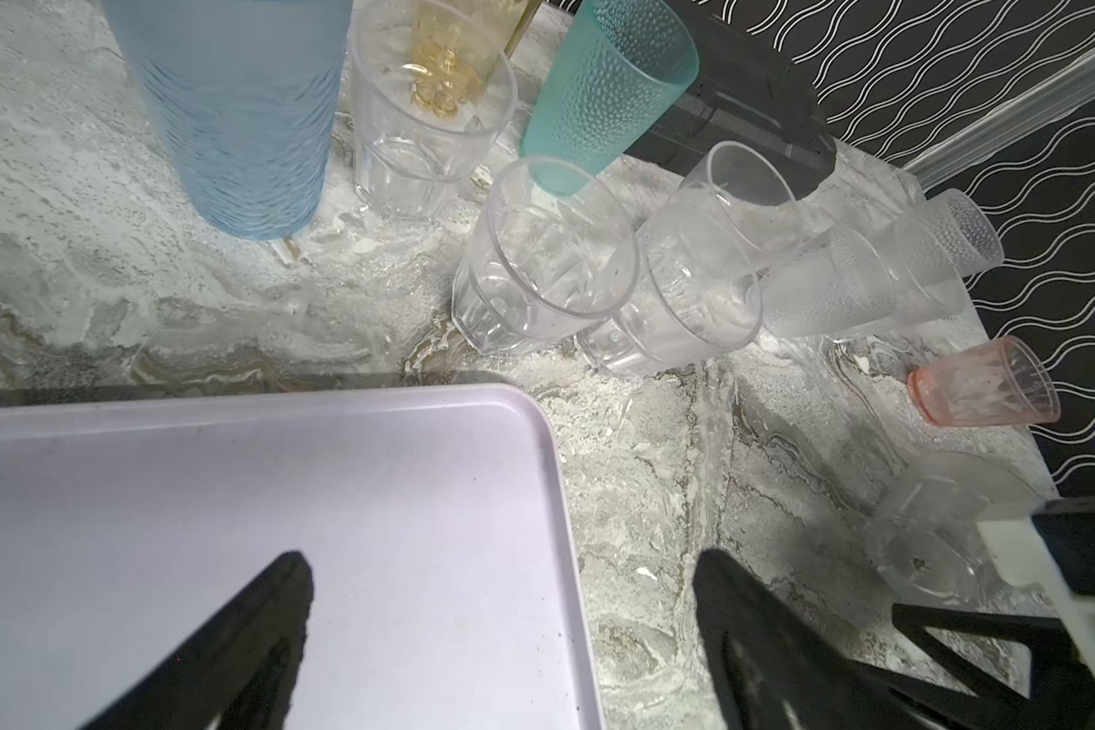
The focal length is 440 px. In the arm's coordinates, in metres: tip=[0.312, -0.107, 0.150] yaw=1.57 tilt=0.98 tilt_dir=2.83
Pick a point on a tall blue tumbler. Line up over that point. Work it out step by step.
Tall blue tumbler: at (229, 29)
Where the gripper would land: (385, 563)
Error right in the image ~ -0.084 m
Error up in the image ~ 0.134 m
Image right, in the arm's axes = (cos(yaw), sin(yaw)) = (cos(1.57), sin(1.57)) = (0.001, 1.000)
Image up, in the arm's axes = (-sin(yaw), cos(yaw)) = (-1.000, 0.001)
Move = error right * image right + error up * image up = -0.084 * (0.001, 1.000) + 0.134 * (-1.000, 0.001) = (-0.134, -0.084) m
Goal = tip + move = (0.312, -0.107) + (-0.134, -0.084) = (0.178, -0.191) m
Length of the move = sqrt((-0.134)**2 + (-0.084)**2) = 0.158 m
Lined up already (within 0.02 m)? 0.158 >= 0.02, so no
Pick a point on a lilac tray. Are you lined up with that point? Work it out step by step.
Lilac tray: at (80, 525)
Where the gripper would land: (385, 563)
Error right in the image ~ -0.119 m
Error up in the image ~ 0.013 m
Image right, in the arm's axes = (cos(yaw), sin(yaw)) = (cos(1.57), sin(1.57)) = (0.001, 1.000)
Image up, in the arm's axes = (-sin(yaw), cos(yaw)) = (-1.000, 0.001)
Move = error right * image right + error up * image up = -0.119 * (0.001, 1.000) + 0.013 * (-1.000, 0.001) = (-0.013, -0.119) m
Goal = tip + move = (0.312, -0.107) + (-0.013, -0.119) = (0.299, -0.226) m
Length of the move = sqrt((-0.013)**2 + (-0.119)**2) = 0.120 m
Lined up (within 0.02 m)? 0.120 >= 0.02, so no
